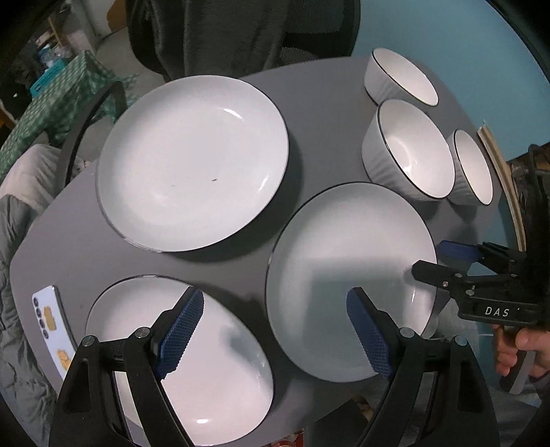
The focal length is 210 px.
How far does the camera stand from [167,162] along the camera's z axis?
156 millimetres

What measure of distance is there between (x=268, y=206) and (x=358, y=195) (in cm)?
7.7

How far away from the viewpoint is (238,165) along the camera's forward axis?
0.561ft

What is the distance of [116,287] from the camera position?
13.1 cm

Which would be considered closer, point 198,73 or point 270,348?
point 270,348

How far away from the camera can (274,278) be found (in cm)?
15.7

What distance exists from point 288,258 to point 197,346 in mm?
107

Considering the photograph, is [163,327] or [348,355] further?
[348,355]

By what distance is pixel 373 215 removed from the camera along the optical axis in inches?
6.91

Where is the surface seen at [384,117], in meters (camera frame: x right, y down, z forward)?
(0.122, -0.125, 0.185)

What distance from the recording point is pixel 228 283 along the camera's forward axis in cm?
16.1

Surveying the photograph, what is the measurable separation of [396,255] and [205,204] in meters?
0.18

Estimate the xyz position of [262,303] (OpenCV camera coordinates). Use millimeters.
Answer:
(-10, 57, 161)

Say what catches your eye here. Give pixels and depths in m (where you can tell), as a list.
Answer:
- phone [56, 329]
- small-looking bowl [471, 168]
- gray table [326, 113]: 0.198 m

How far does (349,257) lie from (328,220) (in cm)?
3.7

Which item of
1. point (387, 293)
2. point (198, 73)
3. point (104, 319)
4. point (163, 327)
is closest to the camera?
point (163, 327)

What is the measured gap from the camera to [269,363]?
153 mm

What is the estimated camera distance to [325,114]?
197 millimetres
